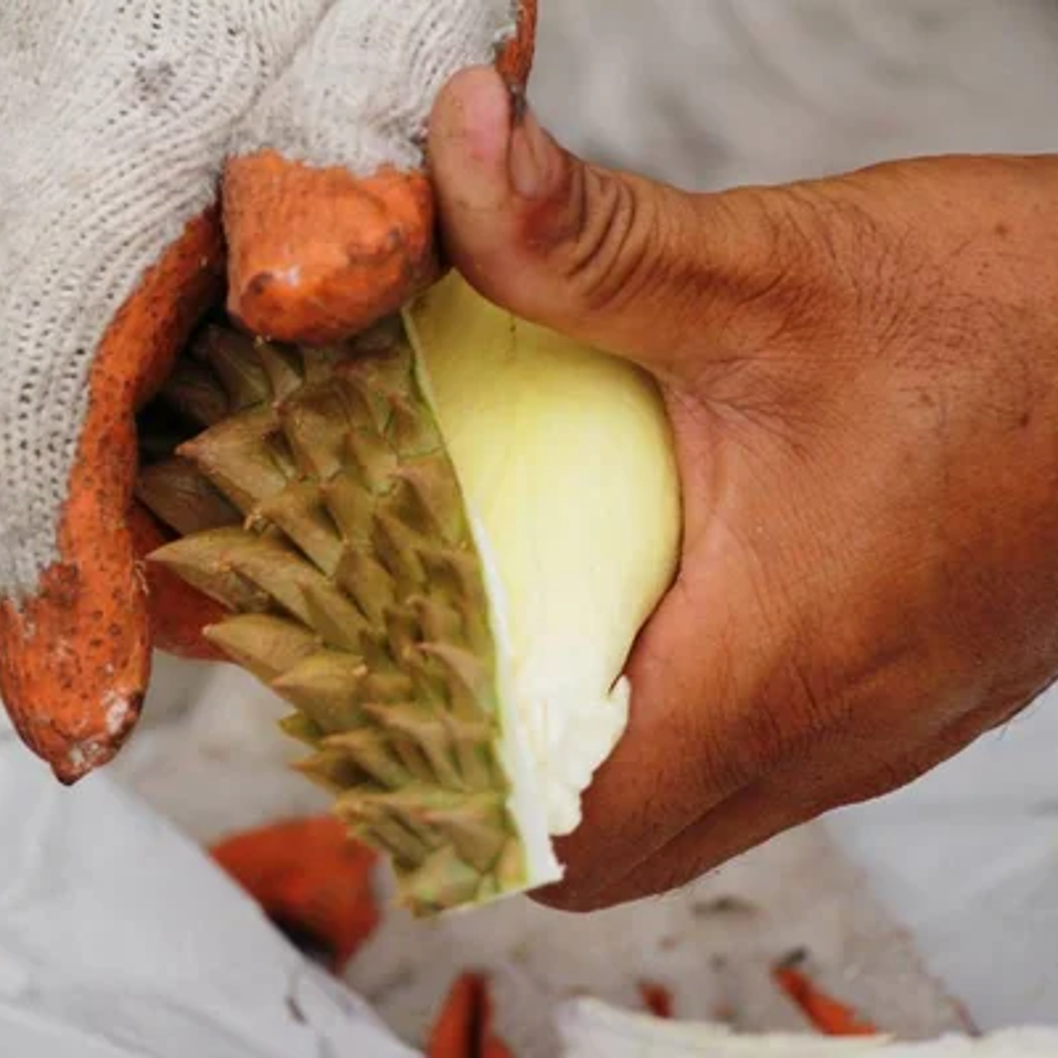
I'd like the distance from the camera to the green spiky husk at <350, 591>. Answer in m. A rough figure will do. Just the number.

0.39

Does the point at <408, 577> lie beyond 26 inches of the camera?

no

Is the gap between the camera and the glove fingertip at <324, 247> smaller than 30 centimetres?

no

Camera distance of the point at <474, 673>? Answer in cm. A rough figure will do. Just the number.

38

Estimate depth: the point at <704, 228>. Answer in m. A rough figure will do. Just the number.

0.37

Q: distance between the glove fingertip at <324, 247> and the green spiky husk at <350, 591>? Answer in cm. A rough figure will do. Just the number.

6

